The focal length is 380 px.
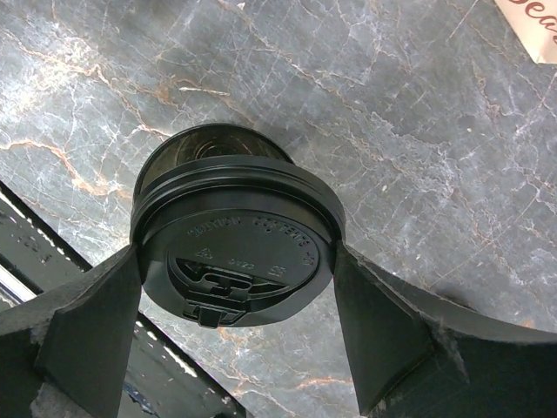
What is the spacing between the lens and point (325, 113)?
10.86 inches

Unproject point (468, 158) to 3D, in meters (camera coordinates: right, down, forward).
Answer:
(0.146, -0.039, 0.305)

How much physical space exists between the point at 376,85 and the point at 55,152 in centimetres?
23.5

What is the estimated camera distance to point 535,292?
0.364m

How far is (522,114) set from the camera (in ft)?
0.978

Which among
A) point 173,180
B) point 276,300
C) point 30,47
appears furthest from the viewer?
point 30,47

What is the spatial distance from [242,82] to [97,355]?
20.9 cm

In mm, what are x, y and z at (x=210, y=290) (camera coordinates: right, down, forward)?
(-29, 35, 159)

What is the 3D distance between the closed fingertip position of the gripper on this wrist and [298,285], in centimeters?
3.0

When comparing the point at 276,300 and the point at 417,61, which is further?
the point at 417,61

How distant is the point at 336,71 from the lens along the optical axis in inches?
10.49

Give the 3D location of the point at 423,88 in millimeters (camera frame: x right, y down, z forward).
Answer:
(103, -86, 280)

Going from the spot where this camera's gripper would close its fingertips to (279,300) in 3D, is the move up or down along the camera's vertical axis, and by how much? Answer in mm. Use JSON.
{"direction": "down", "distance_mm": 22}

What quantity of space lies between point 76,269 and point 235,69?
0.202m

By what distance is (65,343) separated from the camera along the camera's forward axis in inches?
3.03

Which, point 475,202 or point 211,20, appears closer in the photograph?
point 211,20

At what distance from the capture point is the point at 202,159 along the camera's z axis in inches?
5.05

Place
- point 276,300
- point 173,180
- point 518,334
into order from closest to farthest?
point 518,334 → point 173,180 → point 276,300

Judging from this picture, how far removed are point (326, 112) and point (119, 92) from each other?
146mm

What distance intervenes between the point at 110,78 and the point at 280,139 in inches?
4.95

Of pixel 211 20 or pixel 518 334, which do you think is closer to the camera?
pixel 518 334

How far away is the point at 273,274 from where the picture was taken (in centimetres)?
15.2

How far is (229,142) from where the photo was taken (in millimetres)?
187

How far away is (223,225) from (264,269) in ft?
0.097

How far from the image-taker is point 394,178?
303 millimetres

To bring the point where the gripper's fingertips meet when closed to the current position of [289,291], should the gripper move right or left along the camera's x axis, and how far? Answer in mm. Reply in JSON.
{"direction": "right", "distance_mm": 20}

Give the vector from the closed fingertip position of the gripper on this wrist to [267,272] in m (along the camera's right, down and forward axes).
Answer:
(0.011, 0.008, 0.002)
